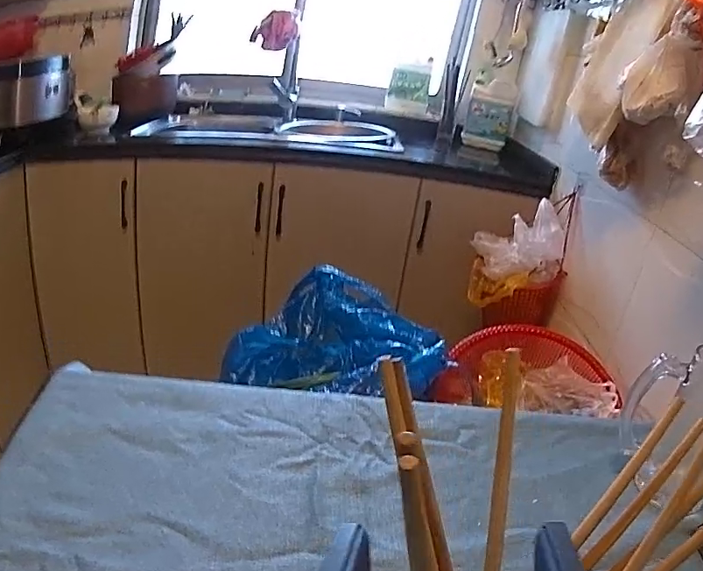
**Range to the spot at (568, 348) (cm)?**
89.5cm.

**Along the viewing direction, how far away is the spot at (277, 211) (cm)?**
136.7cm.

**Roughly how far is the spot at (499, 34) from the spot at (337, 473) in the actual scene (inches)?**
63.2in.

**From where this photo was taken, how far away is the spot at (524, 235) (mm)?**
1139mm.

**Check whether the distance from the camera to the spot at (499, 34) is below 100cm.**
No.

